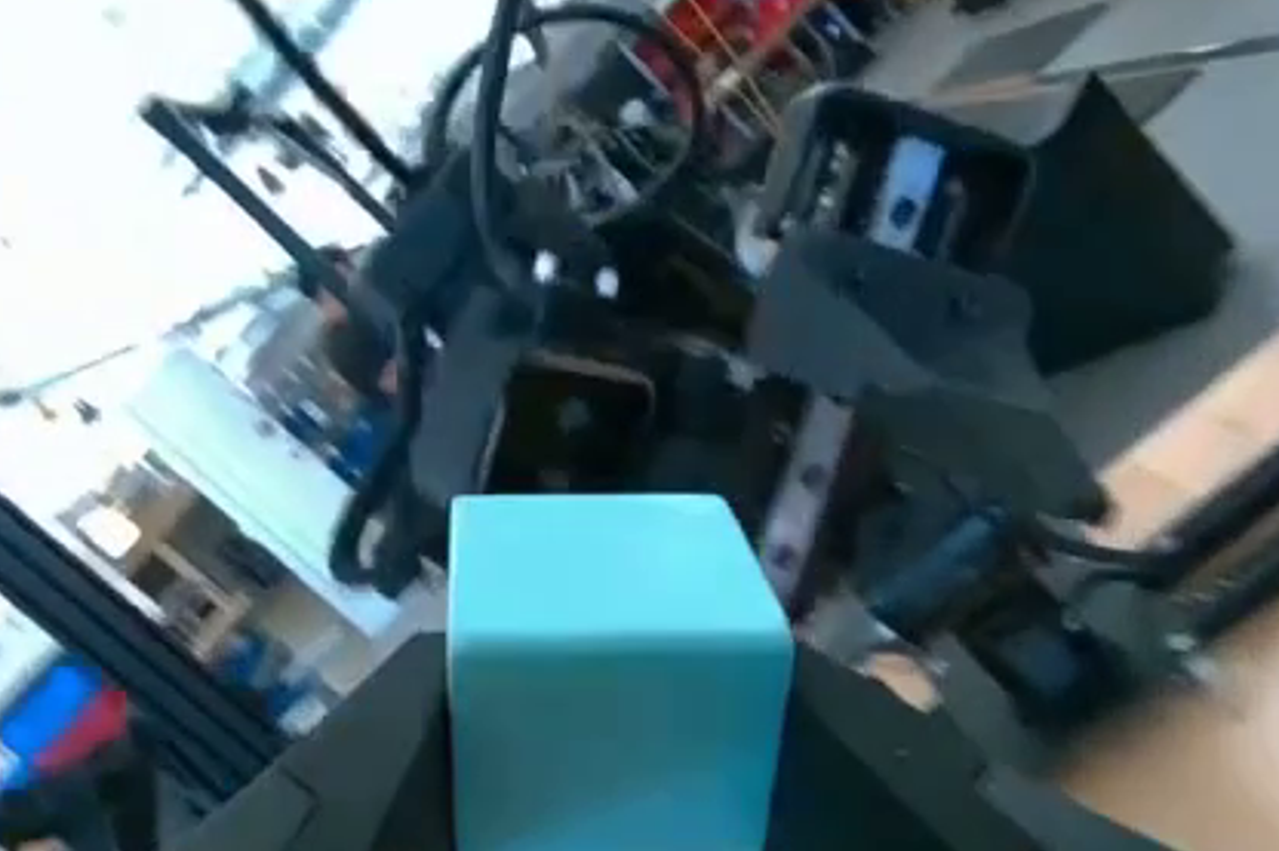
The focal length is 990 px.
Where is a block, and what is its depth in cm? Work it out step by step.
Location: (619, 634)
Opposite edges: (449, 690), (787, 680)
Span in pixels = √((787 - 449)² + (690 - 680)²) = 338 px
Physical span ≈ 3.1 cm
Distance from the camera = focal length · physical span / span in pixels = 990 · 3.1 / 338 = 9.1 cm
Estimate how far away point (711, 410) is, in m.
0.24
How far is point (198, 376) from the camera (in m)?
4.97
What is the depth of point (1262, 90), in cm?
262.2
